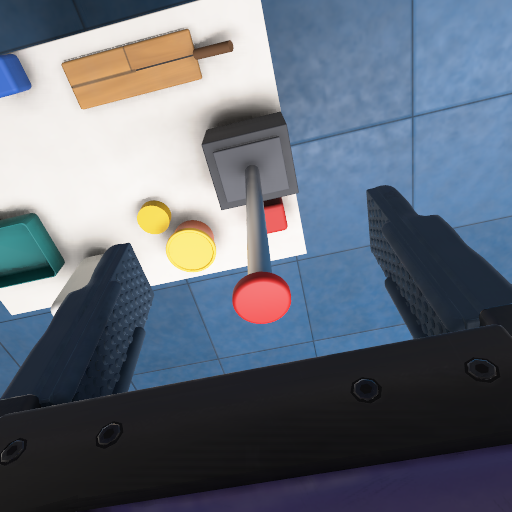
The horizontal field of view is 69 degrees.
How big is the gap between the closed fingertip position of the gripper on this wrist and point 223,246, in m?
0.662

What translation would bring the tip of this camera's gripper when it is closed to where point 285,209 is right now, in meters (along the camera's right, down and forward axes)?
(0.063, -0.092, 0.616)

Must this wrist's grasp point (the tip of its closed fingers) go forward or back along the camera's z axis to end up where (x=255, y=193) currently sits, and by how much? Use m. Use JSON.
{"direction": "forward", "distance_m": 0.349}

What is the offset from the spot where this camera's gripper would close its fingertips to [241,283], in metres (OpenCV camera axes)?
(-0.011, 0.028, 0.162)

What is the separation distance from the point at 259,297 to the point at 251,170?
31.3cm

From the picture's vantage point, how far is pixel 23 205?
746mm

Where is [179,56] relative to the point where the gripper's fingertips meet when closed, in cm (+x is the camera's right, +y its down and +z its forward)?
(-12.4, -32.2, 45.4)

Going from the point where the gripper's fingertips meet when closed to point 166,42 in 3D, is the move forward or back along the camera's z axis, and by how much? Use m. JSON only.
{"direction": "forward", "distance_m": 0.443}

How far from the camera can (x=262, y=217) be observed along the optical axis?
0.446 m

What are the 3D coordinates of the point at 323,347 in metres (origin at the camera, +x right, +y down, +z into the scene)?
(0.347, 0.471, 1.912)

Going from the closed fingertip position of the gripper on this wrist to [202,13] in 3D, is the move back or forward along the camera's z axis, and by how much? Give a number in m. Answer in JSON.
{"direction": "forward", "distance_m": 0.432}

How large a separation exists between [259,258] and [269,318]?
6.2 centimetres

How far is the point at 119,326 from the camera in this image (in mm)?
127

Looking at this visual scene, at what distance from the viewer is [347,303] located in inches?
69.39

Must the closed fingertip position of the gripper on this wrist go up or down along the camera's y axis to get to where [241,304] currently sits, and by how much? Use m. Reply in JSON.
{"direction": "down", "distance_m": 0.046}

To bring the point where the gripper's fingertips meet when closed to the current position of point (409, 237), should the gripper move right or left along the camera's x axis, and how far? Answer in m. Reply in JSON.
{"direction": "right", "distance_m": 0.046}

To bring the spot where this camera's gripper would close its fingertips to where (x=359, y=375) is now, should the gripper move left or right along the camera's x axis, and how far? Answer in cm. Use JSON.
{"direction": "right", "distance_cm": 1.9}

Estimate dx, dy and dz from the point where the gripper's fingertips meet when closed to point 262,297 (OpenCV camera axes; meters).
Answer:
(0.007, 0.040, 0.166)

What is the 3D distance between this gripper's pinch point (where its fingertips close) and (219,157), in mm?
475
